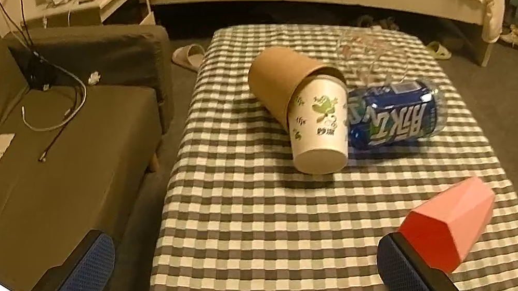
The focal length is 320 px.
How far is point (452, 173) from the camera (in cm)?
30.9
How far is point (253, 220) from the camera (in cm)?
28.8
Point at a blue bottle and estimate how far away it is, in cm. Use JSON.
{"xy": [411, 109], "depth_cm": 30.1}
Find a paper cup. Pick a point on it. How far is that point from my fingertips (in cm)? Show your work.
Where the fingertips would meet: pixel (244, 226), depth ≈ 13.1 cm
Paper cup: pixel (318, 119), depth ≈ 29.5 cm
Ahead = object depth − fingertip depth = 29.5 − 13.1 = 16.4 cm
Right of the fingertips ≈ 6.9 cm
Down from the fingertips ≈ -5.8 cm
Distance = √(ahead² + right² + down²) = √(16.4² + 6.9² + (-5.8)²) = 18.7 cm
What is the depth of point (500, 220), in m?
0.257
